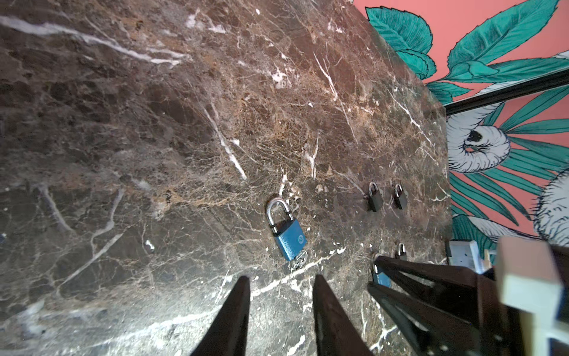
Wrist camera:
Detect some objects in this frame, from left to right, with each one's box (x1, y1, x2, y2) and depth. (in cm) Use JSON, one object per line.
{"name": "blue padlock", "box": [266, 197, 307, 261], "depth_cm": 24.8}
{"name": "black padlock", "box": [368, 181, 383, 212], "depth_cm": 37.4}
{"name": "black padlock", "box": [395, 184, 407, 209], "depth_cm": 43.3}

